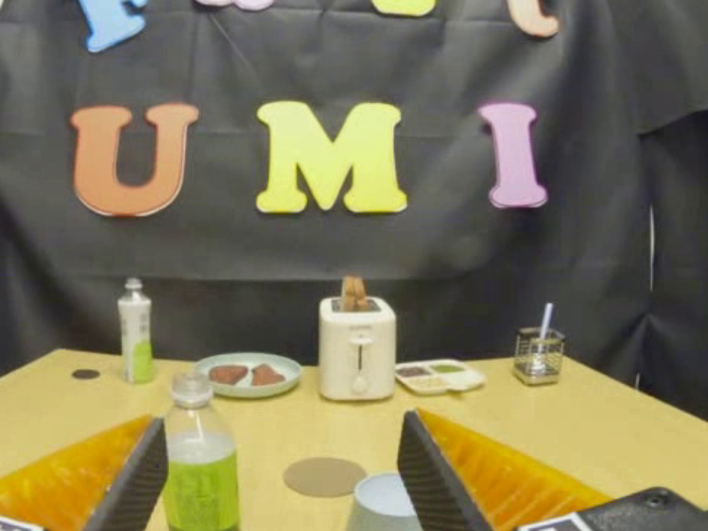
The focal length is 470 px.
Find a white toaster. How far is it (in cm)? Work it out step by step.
Location: (357, 347)
Edges: (319, 349), (394, 349)
Size in pixels = 394 − 319 = 75 px
Actual size ≈ 12.3 cm
Depth = focal length × actual size ÷ size in pixels = 470 × 12.3 ÷ 75 = 77.1 cm
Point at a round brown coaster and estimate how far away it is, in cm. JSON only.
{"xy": [323, 477], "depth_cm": 46.3}
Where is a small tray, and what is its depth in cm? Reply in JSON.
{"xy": [439, 377], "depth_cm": 80.1}
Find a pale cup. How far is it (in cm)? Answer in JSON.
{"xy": [382, 527], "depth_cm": 27.4}
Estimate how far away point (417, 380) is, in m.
0.79
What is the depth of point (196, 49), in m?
1.09
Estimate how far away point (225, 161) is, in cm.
106.9
